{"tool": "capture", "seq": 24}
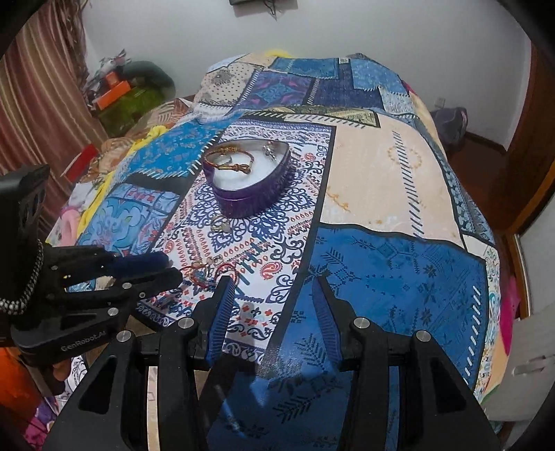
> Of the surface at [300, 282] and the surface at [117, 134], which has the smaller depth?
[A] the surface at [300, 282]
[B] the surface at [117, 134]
[A]
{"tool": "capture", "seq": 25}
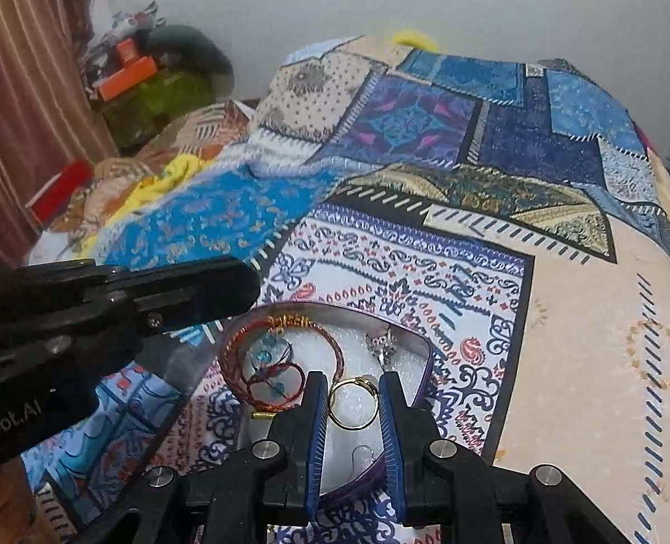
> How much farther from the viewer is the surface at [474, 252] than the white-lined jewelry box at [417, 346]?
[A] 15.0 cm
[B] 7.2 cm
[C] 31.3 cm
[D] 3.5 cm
[B]
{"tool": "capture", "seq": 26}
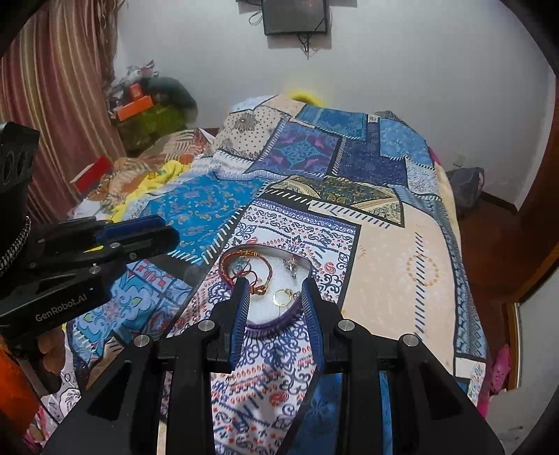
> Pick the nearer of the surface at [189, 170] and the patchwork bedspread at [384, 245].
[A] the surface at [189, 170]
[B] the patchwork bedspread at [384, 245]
[B]
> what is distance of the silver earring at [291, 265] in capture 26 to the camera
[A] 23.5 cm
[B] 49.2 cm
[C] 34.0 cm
[A]
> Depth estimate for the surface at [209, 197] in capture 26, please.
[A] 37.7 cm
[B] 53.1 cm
[A]
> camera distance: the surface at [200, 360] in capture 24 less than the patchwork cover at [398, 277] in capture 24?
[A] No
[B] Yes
[B]
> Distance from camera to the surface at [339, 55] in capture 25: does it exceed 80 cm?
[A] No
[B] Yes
[A]
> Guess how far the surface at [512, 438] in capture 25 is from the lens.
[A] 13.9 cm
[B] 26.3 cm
[A]
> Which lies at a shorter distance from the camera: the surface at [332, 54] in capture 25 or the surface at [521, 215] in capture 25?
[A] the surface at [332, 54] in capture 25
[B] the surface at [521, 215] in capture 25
[B]
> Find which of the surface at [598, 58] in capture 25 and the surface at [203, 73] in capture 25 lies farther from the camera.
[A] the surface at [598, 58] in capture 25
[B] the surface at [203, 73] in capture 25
[B]
